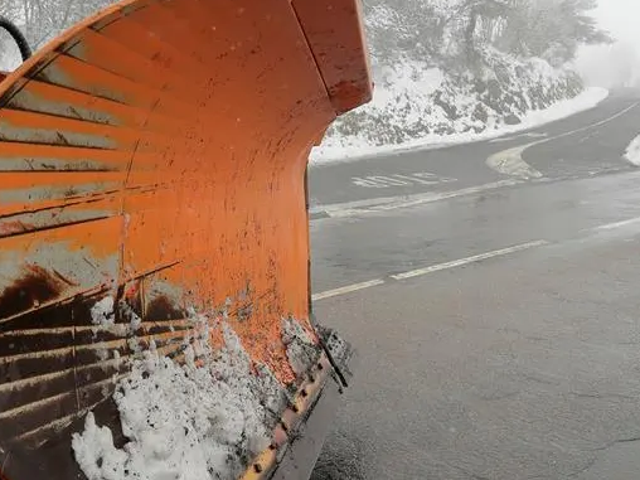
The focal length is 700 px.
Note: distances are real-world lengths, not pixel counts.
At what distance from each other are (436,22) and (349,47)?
29.8 metres

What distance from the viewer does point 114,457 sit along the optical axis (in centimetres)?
167

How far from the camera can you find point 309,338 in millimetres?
2993

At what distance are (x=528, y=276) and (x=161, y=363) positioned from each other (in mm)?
5298

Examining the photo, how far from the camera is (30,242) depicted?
1.48 meters

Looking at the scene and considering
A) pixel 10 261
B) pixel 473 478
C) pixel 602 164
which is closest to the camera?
pixel 10 261

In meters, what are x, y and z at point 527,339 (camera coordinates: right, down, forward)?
(1.43, 0.68, 4.83)

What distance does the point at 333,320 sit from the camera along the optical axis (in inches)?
209

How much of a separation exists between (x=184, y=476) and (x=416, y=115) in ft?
84.5

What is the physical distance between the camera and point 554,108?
1416 inches

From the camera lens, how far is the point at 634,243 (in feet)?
26.8

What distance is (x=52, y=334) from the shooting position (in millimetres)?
1577

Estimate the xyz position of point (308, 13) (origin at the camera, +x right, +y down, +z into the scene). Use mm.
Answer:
(-29, -546, 1668)

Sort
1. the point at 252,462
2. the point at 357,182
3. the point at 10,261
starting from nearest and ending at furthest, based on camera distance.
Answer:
the point at 10,261
the point at 252,462
the point at 357,182

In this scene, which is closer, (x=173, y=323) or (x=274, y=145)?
(x=173, y=323)

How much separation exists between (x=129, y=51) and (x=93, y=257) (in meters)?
0.51

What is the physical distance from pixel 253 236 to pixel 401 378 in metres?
1.89

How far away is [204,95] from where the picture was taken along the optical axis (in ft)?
5.83

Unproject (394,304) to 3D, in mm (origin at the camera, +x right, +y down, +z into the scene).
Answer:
(614, 523, 5750)

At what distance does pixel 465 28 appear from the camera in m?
30.2

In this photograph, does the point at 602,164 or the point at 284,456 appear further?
the point at 602,164

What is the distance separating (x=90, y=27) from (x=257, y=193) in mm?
1321

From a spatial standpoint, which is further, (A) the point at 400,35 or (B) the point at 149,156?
(A) the point at 400,35
